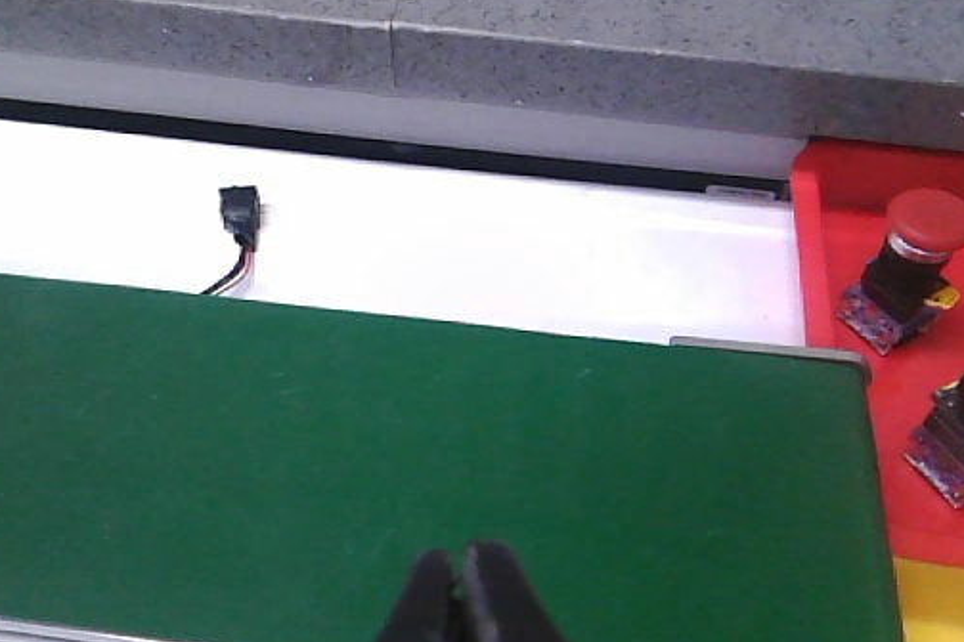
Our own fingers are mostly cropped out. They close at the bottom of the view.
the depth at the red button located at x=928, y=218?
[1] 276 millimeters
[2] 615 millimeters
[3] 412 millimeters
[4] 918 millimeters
3
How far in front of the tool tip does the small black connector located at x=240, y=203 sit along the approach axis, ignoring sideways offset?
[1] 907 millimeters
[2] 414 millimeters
2
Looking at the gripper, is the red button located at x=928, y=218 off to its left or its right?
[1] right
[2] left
1
